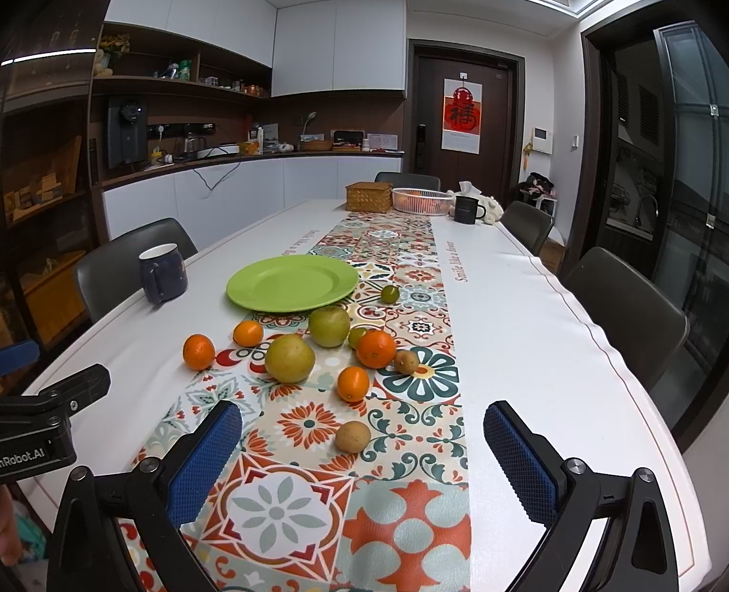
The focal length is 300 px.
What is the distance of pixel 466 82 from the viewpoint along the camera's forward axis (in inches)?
76.47

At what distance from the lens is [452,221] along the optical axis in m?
1.033

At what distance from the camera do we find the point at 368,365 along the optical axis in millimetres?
305

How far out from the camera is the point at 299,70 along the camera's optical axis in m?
1.720

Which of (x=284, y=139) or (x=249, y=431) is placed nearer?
(x=249, y=431)

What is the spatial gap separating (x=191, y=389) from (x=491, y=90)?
111.38 inches

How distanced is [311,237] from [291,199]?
62.87 inches

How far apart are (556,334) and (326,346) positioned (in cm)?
34.7

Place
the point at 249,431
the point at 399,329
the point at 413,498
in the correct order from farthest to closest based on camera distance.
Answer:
the point at 399,329
the point at 249,431
the point at 413,498

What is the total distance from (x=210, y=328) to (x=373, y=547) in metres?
0.345

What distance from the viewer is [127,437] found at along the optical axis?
19.5cm

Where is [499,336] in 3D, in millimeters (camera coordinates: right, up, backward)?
(189, -54, -380)

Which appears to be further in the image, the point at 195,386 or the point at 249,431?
the point at 195,386

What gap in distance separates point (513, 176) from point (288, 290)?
92.02 inches

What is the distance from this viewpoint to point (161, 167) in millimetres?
944

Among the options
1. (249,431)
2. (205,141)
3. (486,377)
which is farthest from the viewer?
(205,141)

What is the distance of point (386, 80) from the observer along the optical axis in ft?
5.528

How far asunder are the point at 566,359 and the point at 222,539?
43.9cm

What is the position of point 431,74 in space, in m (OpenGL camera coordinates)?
(0.572, 1.921, -1.971)

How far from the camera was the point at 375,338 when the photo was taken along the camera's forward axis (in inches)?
12.01

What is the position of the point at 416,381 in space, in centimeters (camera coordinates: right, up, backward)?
(5.5, -8.9, -29.8)

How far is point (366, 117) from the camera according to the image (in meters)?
2.076

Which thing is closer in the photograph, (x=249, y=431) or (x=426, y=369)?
(x=249, y=431)
